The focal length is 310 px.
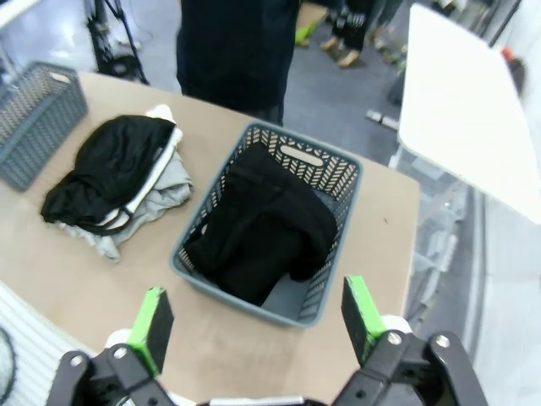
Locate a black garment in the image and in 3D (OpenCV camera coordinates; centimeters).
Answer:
(261,228), at (-1.2, 2.6, 43.6)

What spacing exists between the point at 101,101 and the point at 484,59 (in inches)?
65.43

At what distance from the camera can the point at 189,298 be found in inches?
19.88

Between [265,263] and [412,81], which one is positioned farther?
[412,81]

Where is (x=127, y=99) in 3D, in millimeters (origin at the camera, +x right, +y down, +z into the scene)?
(-368, -286, 697)

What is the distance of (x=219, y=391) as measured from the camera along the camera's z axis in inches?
17.29

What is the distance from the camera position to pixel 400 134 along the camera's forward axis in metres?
0.758

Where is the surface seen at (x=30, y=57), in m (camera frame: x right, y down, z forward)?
(-2.171, -1.380, 1.888)

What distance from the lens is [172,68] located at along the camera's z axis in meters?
2.040

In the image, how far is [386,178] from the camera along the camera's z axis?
675 mm

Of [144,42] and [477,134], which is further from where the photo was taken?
[144,42]

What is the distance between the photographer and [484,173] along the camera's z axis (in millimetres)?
750

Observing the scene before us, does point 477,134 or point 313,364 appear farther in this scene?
point 477,134

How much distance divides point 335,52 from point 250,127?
2.211 m

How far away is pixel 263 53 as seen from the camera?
69.3 centimetres

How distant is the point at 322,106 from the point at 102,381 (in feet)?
6.955

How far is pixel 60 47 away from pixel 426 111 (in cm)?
279.1

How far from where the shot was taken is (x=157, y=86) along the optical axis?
1.938 meters
